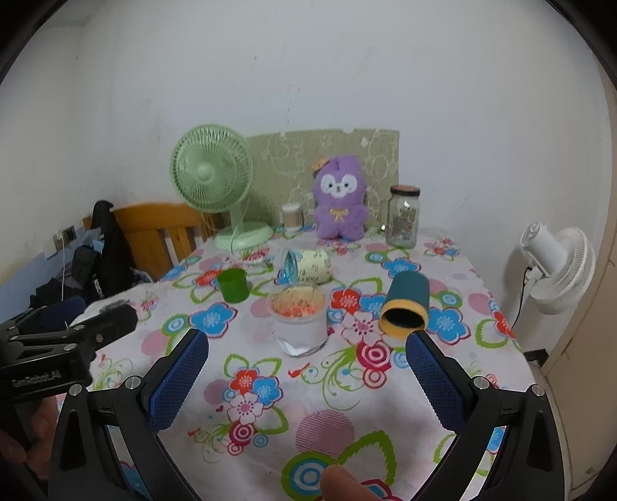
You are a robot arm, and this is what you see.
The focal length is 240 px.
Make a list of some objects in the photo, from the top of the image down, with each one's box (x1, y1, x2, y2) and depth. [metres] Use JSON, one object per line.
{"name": "green desk fan", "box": [170, 124, 273, 251], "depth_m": 0.466}
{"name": "purple plush toy", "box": [313, 156, 369, 240], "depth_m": 0.570}
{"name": "glass jar", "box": [386, 185, 420, 248], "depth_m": 0.519}
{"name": "wooden chair", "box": [113, 203, 219, 280], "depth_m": 0.809}
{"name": "toothpick container", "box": [281, 203, 303, 233], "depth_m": 0.665}
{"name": "small green cup", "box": [217, 268, 249, 304], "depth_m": 0.385}
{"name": "teal and yellow cup", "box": [379, 271, 430, 340], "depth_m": 0.341}

